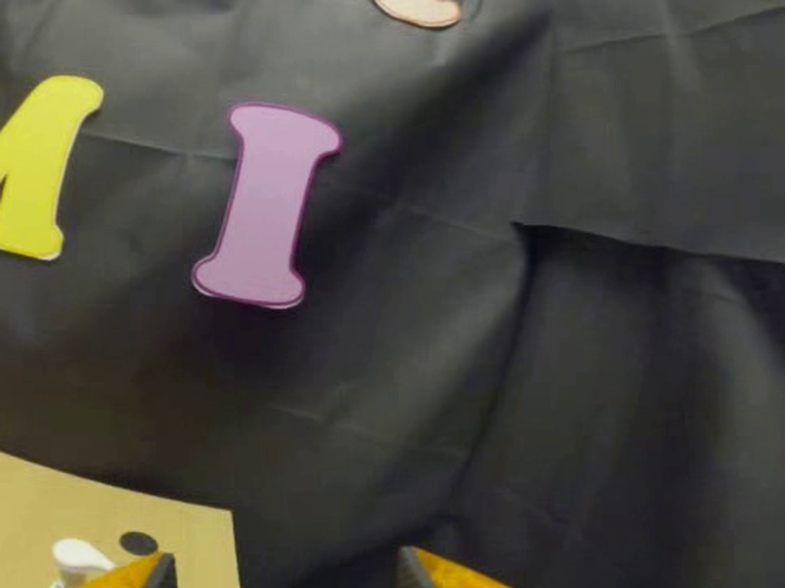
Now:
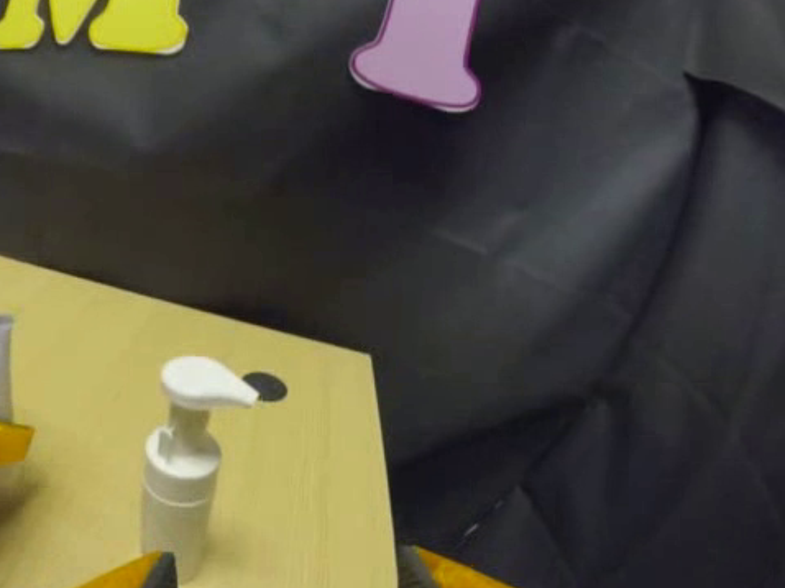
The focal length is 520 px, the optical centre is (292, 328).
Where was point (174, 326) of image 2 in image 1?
[63, 493]
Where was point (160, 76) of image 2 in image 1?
[41, 280]
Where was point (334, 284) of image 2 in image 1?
[194, 455]
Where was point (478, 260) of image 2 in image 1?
[314, 426]
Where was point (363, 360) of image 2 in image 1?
[224, 516]
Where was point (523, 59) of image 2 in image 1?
[347, 248]
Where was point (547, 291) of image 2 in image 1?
[379, 445]
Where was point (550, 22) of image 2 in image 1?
[368, 214]
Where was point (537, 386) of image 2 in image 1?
[386, 523]
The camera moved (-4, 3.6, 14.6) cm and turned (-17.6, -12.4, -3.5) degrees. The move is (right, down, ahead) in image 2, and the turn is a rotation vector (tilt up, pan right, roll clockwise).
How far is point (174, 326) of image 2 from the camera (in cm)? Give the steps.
In image 1: (63, 493)
Lens distortion: too large to triangulate
Depth by eye ≈ 68.3 cm
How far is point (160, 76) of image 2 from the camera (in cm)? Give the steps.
In image 1: (41, 280)
Lens distortion: too large to triangulate
Depth by eye ≈ 58.1 cm
